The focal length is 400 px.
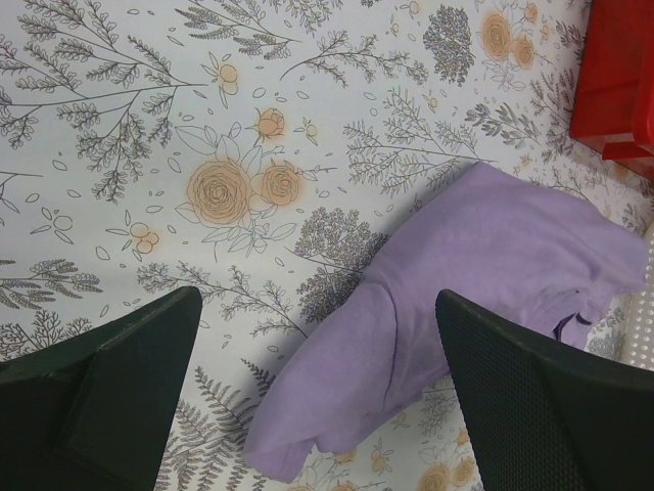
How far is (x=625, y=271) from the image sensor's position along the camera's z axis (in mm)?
438

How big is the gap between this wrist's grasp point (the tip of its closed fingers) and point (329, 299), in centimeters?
14.3

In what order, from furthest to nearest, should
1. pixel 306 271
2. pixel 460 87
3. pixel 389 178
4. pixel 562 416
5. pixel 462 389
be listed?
pixel 460 87, pixel 389 178, pixel 306 271, pixel 462 389, pixel 562 416

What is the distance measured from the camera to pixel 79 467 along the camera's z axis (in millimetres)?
77

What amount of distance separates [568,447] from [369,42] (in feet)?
0.93

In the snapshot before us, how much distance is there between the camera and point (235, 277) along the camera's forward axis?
0.25 m

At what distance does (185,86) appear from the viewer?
0.23 meters

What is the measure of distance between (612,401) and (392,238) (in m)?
0.23

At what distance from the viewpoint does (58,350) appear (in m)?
0.09

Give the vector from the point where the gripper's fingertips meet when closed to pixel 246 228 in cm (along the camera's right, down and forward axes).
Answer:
(-4.4, -3.1, 10.5)

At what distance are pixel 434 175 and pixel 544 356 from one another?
0.868 feet

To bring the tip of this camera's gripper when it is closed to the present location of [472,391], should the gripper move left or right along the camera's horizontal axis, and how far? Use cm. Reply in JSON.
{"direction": "right", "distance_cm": 4.6}

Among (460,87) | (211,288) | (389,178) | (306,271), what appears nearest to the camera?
(211,288)

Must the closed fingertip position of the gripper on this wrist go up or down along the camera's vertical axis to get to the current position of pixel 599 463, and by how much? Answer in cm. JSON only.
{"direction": "down", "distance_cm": 1.7}

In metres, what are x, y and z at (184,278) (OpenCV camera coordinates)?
(-0.080, 0.018, 0.238)

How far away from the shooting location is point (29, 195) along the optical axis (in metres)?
0.20

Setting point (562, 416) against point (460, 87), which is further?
point (460, 87)

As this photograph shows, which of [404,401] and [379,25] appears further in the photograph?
[404,401]

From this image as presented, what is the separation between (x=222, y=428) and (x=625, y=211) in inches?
20.98

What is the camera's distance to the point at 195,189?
9.31 inches

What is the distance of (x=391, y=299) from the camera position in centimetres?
25.8

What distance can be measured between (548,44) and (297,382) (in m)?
0.40

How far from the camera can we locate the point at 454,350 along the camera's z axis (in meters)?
0.13

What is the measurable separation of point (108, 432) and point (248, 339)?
0.18 m

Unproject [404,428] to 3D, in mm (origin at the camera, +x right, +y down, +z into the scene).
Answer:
(73, 152, 340)

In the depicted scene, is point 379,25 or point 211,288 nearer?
point 211,288

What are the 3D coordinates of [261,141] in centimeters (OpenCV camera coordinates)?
(-3.7, -6.8, 25.4)
